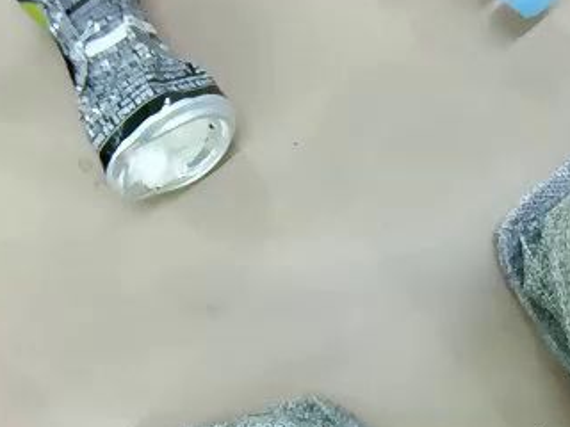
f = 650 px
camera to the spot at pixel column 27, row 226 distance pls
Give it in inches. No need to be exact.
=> 11 inches.
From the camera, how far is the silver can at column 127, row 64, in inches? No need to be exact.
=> 9 inches.
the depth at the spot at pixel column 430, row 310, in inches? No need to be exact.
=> 10 inches.
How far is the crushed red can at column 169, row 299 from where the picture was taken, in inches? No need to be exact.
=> Not visible.
